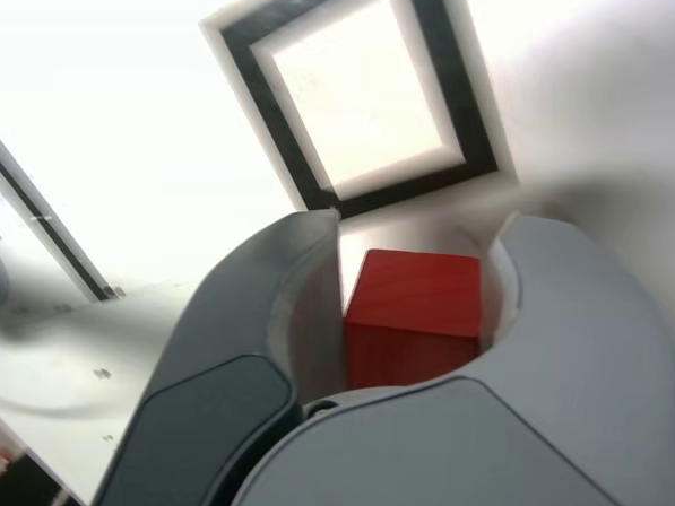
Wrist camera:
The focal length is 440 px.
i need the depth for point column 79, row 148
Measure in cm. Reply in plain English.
Estimated at 24.8 cm.
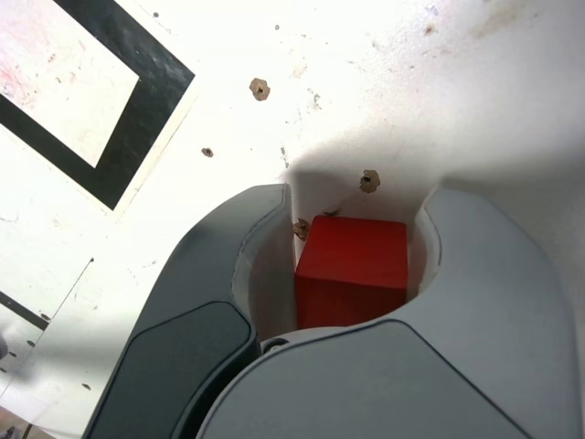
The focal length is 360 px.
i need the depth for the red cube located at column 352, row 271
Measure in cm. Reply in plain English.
Estimated at 12.4 cm.
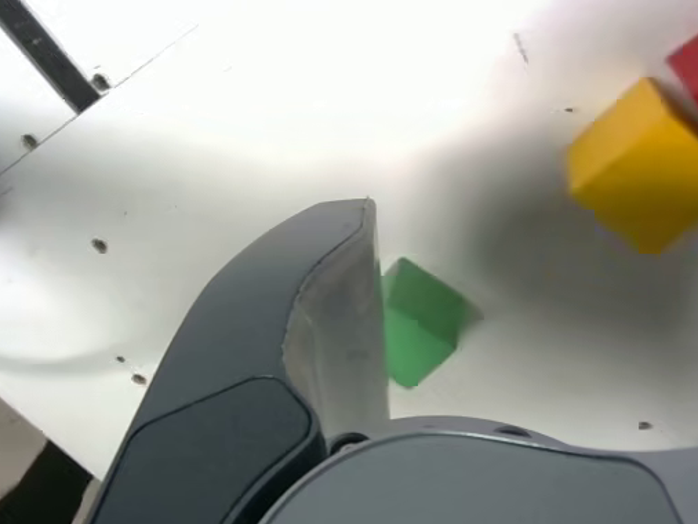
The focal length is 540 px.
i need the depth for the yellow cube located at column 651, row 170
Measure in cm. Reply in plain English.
Estimated at 17.4 cm.
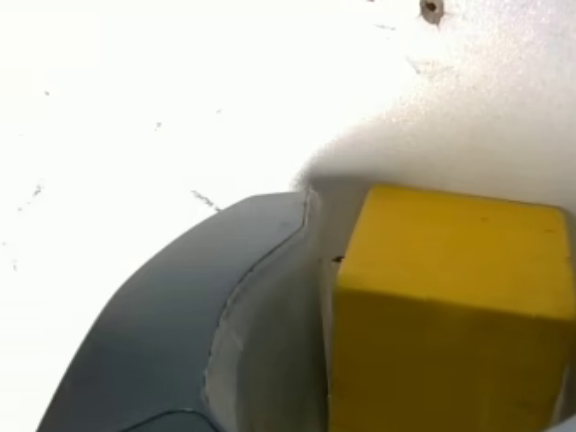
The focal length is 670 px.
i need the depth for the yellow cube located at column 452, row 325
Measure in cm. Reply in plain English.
Estimated at 10.9 cm.
